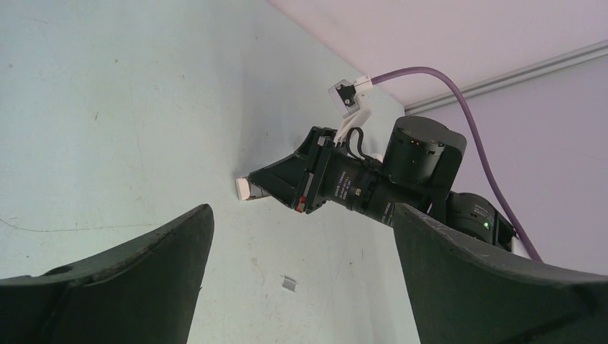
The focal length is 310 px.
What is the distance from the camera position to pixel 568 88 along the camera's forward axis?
740 mm

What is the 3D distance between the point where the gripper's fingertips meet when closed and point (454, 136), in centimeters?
20.7

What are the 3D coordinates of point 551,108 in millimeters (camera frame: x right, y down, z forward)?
(609, -160, 757)

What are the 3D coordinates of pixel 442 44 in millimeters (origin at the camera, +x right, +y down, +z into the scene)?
(302, -284, 678)

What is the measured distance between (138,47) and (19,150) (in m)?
0.16

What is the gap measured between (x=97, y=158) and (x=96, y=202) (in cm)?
4.3

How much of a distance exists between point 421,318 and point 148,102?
34.2 cm

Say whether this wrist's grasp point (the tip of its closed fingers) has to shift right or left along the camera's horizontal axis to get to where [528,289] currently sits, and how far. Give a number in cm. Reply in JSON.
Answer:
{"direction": "right", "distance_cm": 4.4}

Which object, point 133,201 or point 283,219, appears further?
point 283,219

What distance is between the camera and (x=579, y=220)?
0.69 metres

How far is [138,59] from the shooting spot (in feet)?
1.12

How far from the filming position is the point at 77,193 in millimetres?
276

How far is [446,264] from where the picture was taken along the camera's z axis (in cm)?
9.3

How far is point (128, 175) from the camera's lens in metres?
0.31

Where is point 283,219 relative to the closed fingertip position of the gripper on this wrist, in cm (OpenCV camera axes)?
(-3.2, 5.3, 32.0)

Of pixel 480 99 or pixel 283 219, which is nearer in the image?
pixel 283 219

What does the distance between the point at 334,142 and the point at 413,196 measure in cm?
10.0

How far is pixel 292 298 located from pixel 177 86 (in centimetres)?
33.1

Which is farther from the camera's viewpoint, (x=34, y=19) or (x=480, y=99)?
(x=480, y=99)

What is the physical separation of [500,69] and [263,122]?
2.225ft

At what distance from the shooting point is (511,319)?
0.209 feet

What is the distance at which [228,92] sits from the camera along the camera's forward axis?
43.2 centimetres

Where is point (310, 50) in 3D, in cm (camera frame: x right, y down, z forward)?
(0.9, -24.4, 61.2)

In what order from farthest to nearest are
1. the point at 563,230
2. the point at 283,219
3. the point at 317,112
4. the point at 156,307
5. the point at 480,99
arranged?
the point at 480,99 → the point at 563,230 → the point at 317,112 → the point at 283,219 → the point at 156,307

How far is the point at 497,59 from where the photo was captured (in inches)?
29.23

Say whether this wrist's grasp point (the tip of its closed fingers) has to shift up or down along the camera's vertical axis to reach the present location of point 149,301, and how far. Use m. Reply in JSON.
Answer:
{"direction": "down", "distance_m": 0.019}

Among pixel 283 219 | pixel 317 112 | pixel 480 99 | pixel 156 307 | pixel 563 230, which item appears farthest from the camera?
pixel 480 99
